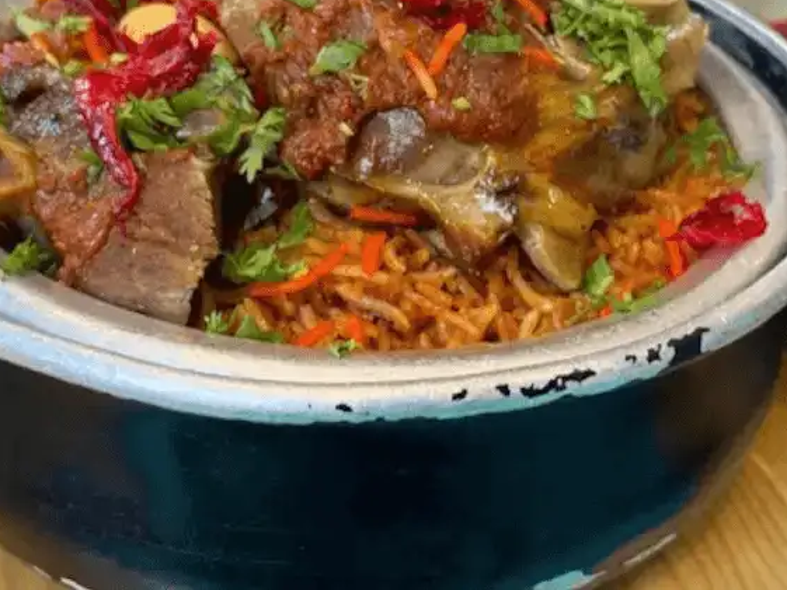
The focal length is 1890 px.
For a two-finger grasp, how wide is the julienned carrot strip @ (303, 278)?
Something like 0.3 centimetres.

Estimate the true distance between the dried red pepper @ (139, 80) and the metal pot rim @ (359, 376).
Straight line: 9.2 centimetres.

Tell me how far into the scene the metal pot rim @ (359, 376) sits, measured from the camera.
Looks like 37.7 centimetres.

